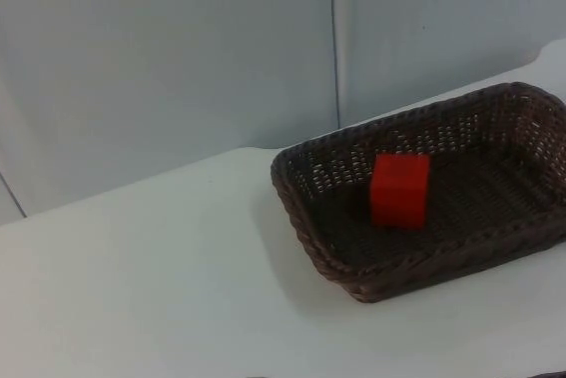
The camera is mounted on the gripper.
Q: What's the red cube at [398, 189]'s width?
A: 5.1 cm
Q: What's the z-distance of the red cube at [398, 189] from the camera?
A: 55.3 cm
